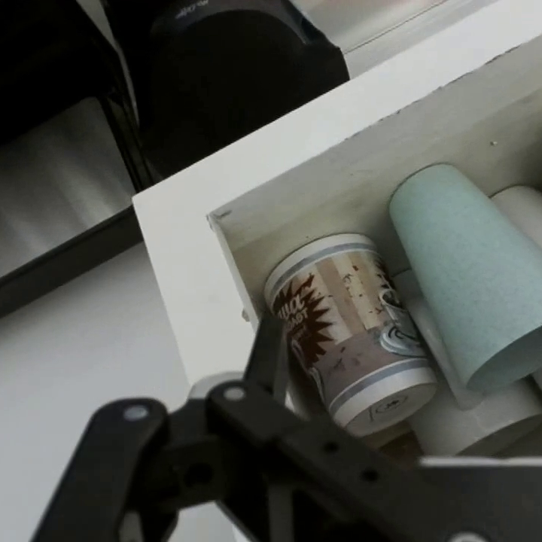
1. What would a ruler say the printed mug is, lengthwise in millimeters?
132 mm
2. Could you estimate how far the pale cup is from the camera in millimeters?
303 mm
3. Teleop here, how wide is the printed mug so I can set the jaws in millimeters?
75 mm
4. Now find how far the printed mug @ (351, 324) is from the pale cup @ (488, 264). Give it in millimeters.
89 mm
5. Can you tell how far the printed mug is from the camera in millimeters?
338 mm
